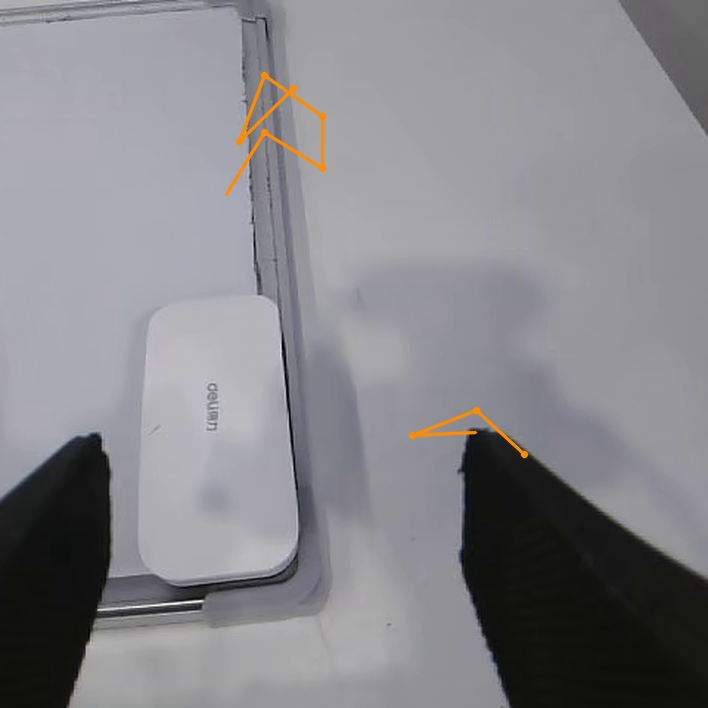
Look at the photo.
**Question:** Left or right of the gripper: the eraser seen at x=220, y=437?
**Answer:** left

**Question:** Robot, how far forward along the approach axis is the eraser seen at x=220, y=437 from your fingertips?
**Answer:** 14.7 centimeters

